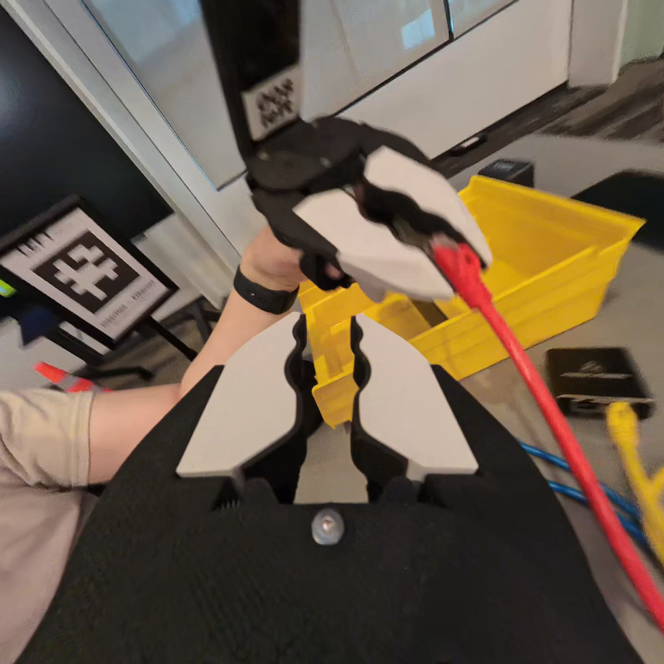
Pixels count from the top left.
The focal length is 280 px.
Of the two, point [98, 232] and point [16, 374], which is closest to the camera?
point [98, 232]
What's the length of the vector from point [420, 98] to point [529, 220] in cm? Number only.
282.0
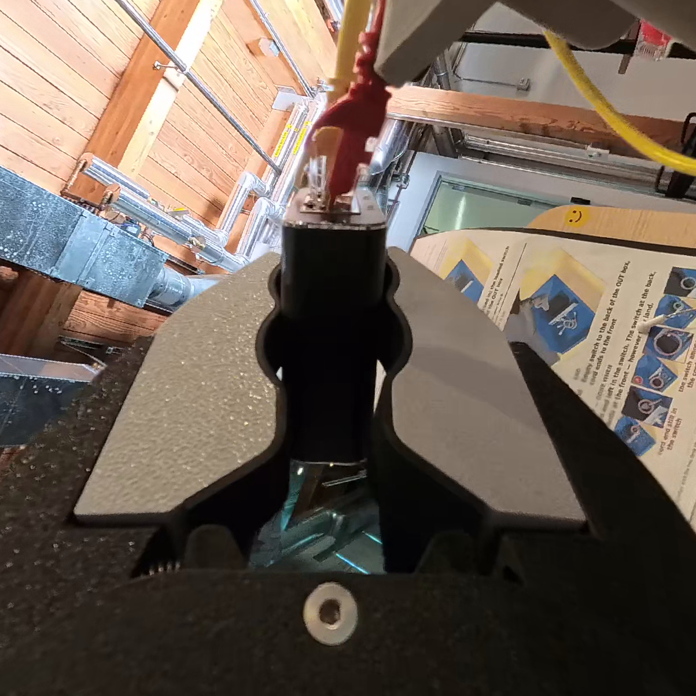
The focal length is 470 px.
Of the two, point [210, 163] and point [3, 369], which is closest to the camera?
point [3, 369]
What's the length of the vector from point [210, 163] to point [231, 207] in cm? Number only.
46.4
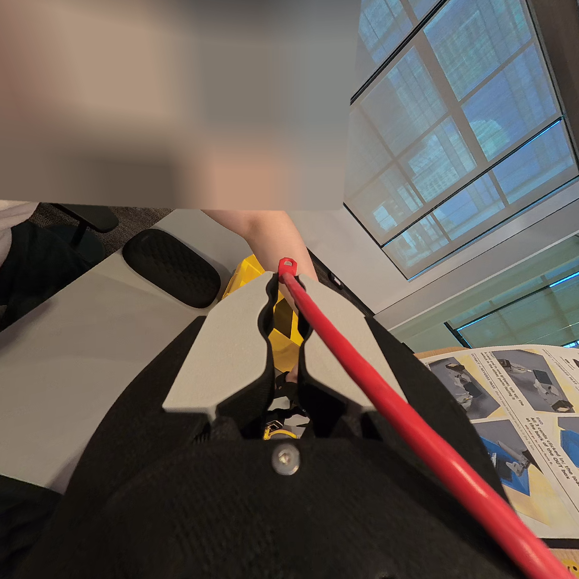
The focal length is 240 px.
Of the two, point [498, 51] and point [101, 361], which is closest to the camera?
point [101, 361]
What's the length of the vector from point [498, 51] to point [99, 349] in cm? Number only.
355.2
